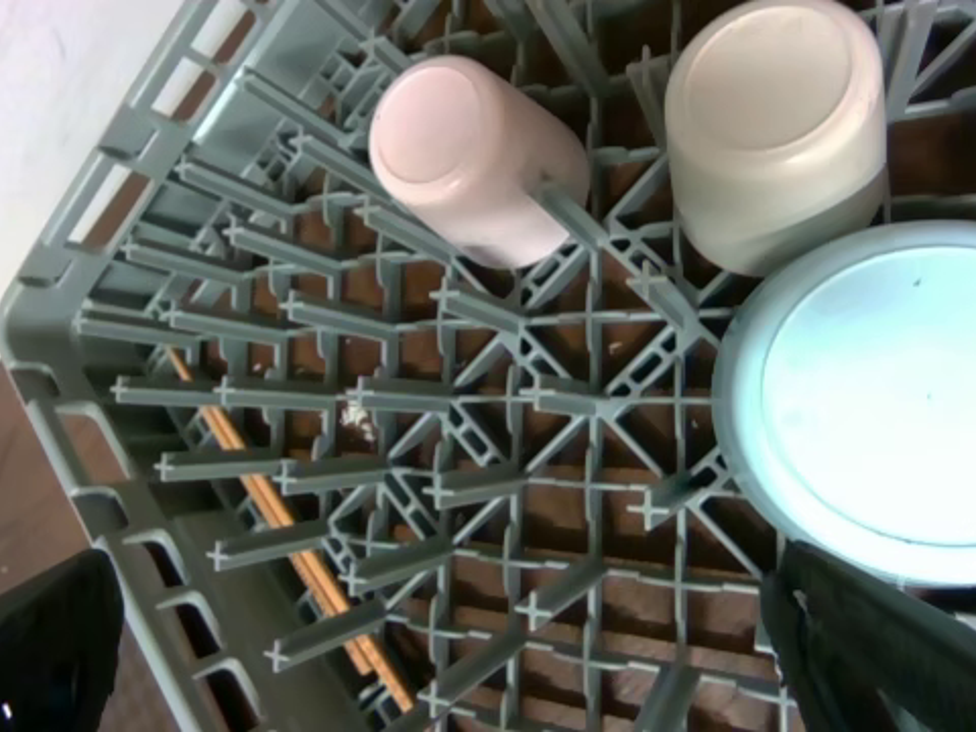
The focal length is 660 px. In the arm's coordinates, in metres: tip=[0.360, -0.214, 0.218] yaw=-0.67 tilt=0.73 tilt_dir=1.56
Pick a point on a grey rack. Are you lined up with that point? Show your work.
Grey rack: at (251, 226)
Spot straight below the gripper: (666, 505)
Offset right in the picture ≈ -0.210 m
Offset up in the picture ≈ 0.143 m
Picture right, in the arm's axes = (cos(yaw), sin(yaw)) = (cos(-0.67), sin(-0.67)) = (0.784, -0.621)
Picture up, in the arm's axes = (-sin(yaw), cos(yaw)) = (0.621, 0.784)
Move = offset right × picture right + offset up × picture up = -0.210 × (0.784, -0.621) + 0.143 × (0.621, 0.784) = (-0.076, 0.243) m
Goal = tip + move = (0.360, -0.214) + (-0.076, 0.243) = (0.284, 0.029) m
Distance to move = √((-0.076)² + 0.243²) = 0.255 m
Lined up (within 0.02 m)? 0.255 ≥ 0.02, so no
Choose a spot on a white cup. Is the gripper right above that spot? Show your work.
White cup: at (468, 145)
Spot straight below the gripper: (666, 505)
Offset right in the picture ≈ -0.050 m
Offset up in the picture ≈ 0.130 m
Picture right, in the arm's axes = (cos(yaw), sin(yaw)) = (cos(-0.67), sin(-0.67)) = (0.784, -0.621)
Picture up, in the arm's axes = (-sin(yaw), cos(yaw)) = (0.621, 0.784)
Move = offset right × picture right + offset up × picture up = -0.050 × (0.784, -0.621) + 0.130 × (0.621, 0.784) = (0.042, 0.133) m
Goal = tip + move = (0.360, -0.214) + (0.042, 0.133) = (0.402, -0.081) m
Distance to move = √(0.042² + 0.133²) = 0.139 m
Lined up (within 0.02 m)? 0.139 ≥ 0.02, so no
